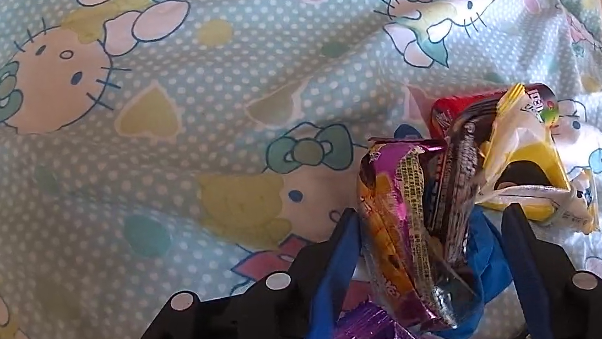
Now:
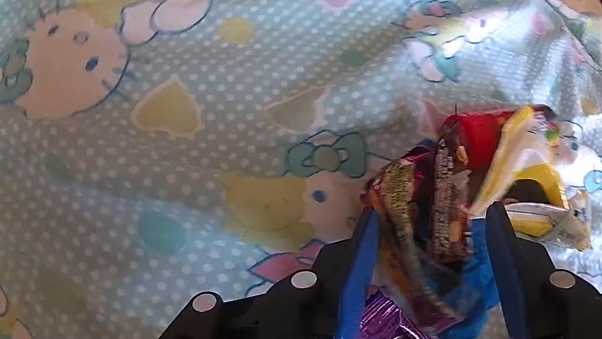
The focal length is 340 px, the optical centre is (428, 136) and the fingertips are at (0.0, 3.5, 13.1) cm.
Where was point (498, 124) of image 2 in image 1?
[491, 106]
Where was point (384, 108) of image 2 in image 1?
[365, 96]
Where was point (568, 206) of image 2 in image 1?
[570, 187]
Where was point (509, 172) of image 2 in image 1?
[502, 153]
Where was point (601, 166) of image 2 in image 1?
out of view
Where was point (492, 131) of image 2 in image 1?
[484, 113]
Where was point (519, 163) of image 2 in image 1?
[512, 143]
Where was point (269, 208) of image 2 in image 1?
[243, 206]
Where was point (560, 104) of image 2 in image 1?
[559, 83]
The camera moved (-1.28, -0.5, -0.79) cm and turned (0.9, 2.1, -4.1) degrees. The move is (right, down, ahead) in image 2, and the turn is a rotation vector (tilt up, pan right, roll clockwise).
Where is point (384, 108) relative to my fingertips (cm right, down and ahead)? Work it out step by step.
Same point in image 1: (365, 96)
Lens distortion: small
Corrected for the turn = (365, 96) rotated by (-0.9, -2.1, 4.1) degrees = (355, 96)
Parallax in x = 355 − 384 = -29 px
Pixels from centre = 355 − 428 = -73 px
Depth = (focal length × move right − pixels from centre × move ahead) ÷ parallax = (340 × (-1.28) − (-73) × (-0.79)) ÷ (-29) = (-435.2 − 57.67) ÷ (-29) = -492.87 ÷ (-29) = 17.0 cm
Right of the camera = (x − centre x) × depth ÷ focal length = (384 − 428) × 17.0 ÷ 340 = -2.2 cm
Down from the camera = (y − centre y) × depth ÷ focal length = (108 − 136) × 17.0 ÷ 340 = -1.4 cm
Offset = (right, down, depth) − fingertips = (-2.2, -1.4, 17.0) − (0.0, 3.5, 13.1) = (-2.2, -4.9, 3.9) cm
Between the fingers? no
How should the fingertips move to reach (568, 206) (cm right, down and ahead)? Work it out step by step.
Same point in image 1: (570, 187)
Lens distortion: too large to triangulate
Depth by eye ≈ 19.0 cm
Right of the camera ≈ 8.5 cm
Down from the camera ≈ 4.3 cm
Offset = (right, down, depth) − fingertips = (8.5, 4.3, 19.0) − (0.0, 3.5, 13.1) = (8.5, 0.8, 5.9) cm
Between the fingers? no
